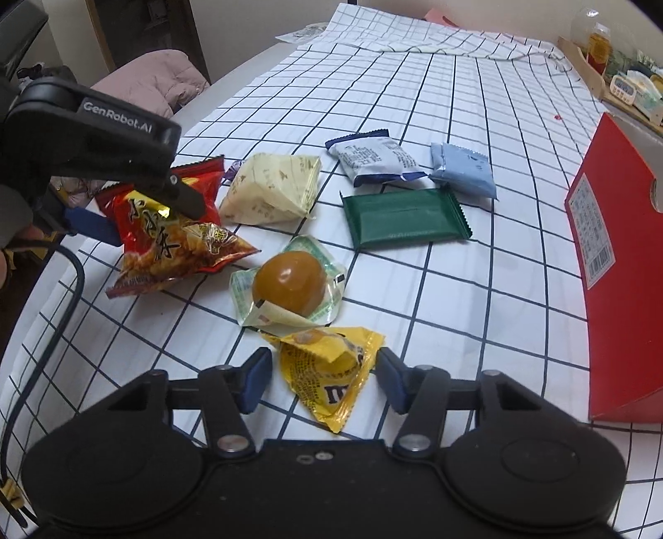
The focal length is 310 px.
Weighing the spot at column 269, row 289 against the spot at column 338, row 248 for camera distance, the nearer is the spot at column 269, row 289.
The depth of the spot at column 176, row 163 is thirty centimetres.
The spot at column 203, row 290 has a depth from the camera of twenty-one centimetres.
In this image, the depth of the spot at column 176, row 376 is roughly seventeen centimetres.
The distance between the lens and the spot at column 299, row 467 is five centimetres.
